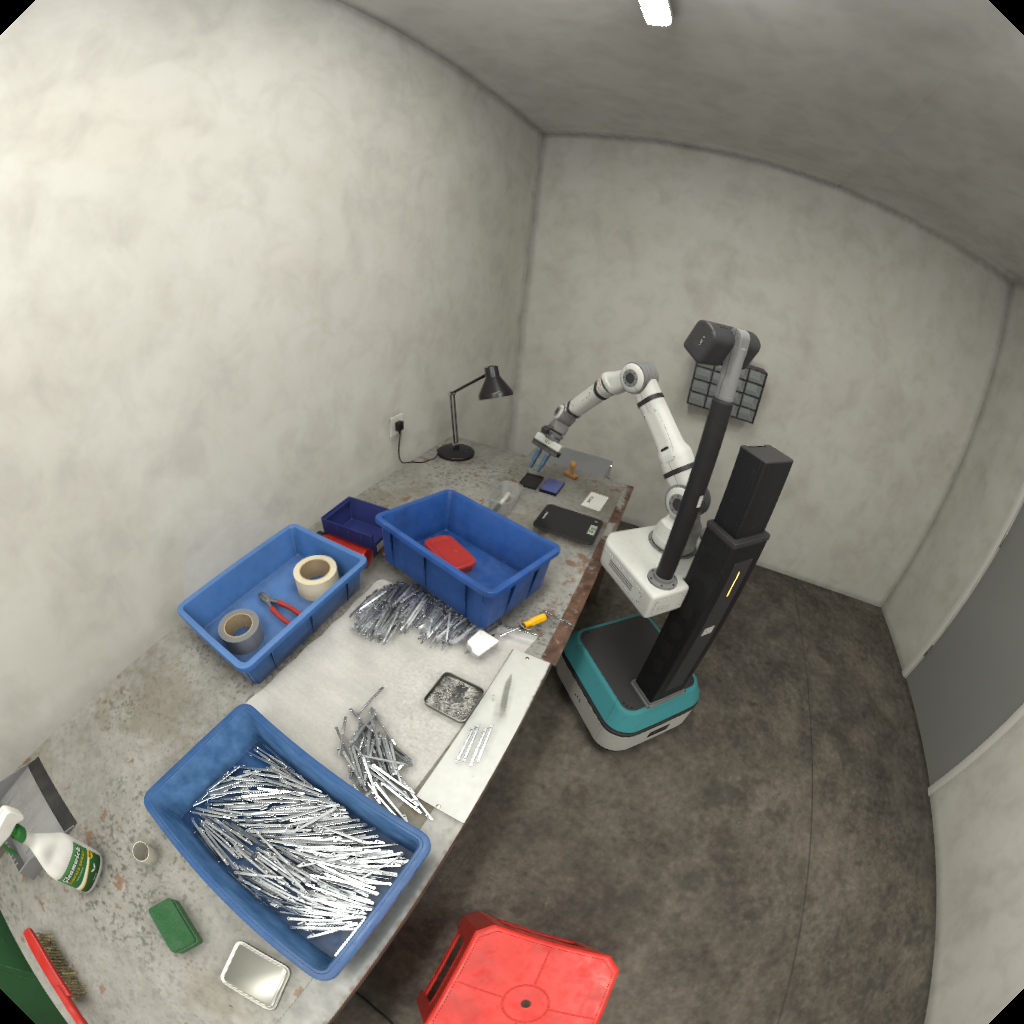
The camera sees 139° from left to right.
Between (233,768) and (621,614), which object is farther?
(621,614)

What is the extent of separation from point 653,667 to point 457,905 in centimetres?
102.2

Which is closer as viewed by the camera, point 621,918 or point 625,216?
point 621,918

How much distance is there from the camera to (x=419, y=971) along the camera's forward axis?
2.208 feet

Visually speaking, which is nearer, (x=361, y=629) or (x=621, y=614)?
(x=361, y=629)

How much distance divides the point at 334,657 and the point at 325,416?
2.612ft

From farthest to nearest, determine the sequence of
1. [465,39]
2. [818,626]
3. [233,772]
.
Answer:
1. [818,626]
2. [465,39]
3. [233,772]

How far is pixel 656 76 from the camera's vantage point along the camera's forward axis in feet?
2.98

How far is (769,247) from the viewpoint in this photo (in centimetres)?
165.9

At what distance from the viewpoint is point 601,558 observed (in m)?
1.29

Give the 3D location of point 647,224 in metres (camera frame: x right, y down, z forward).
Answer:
(0.754, -1.600, 1.885)

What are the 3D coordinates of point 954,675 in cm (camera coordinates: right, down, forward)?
(233.3, 86.2, 120.9)

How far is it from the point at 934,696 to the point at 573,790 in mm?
2096

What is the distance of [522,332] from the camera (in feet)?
8.23

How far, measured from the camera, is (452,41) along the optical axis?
80.5 centimetres

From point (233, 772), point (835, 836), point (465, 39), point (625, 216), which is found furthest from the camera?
point (625, 216)

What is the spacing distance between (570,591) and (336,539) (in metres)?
0.71

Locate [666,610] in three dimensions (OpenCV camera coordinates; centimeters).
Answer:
(43.8, 28.0, 112.1)

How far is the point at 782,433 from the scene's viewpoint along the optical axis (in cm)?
210.7

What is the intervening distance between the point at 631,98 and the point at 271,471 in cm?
209.9

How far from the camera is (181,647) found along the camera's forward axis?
816 mm

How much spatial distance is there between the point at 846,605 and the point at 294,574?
124.58 inches

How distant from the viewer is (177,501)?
850mm
